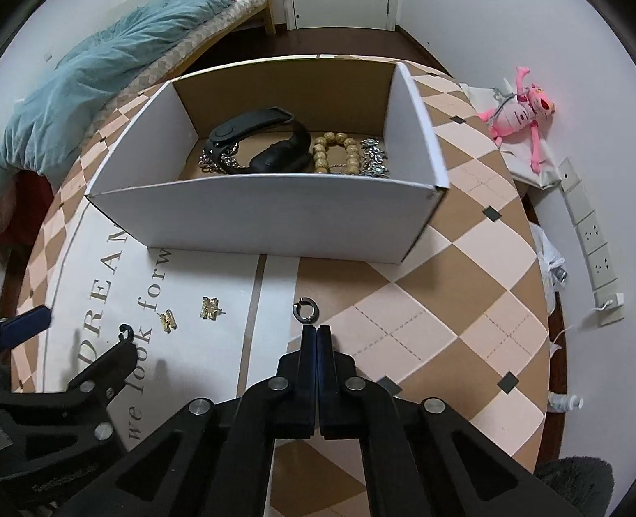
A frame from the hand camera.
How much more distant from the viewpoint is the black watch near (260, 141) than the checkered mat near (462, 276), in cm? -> 5.3
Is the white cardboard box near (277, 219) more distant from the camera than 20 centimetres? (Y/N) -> N
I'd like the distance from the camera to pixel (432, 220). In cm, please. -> 15.5
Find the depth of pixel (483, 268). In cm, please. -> 13.9
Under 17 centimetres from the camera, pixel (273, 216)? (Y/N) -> Y
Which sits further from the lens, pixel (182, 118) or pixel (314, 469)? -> pixel (182, 118)
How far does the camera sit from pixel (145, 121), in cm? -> 12.7
